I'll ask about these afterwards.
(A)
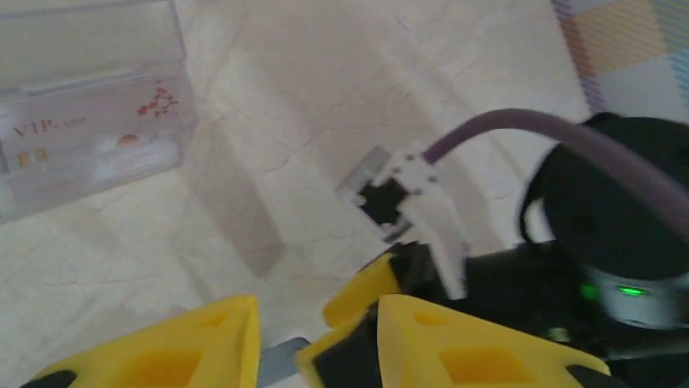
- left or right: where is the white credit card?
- left
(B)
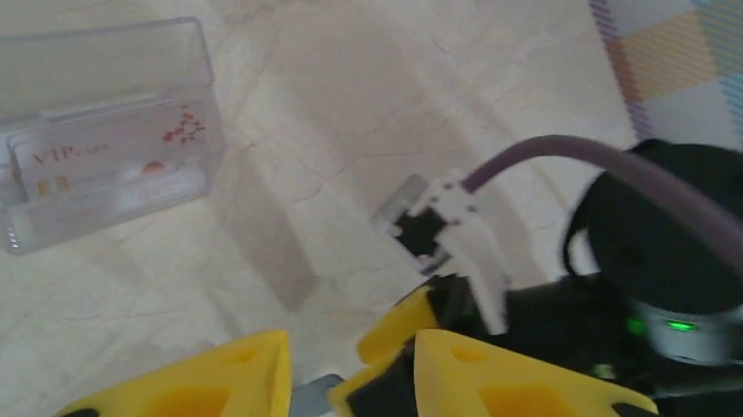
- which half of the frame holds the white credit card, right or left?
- left
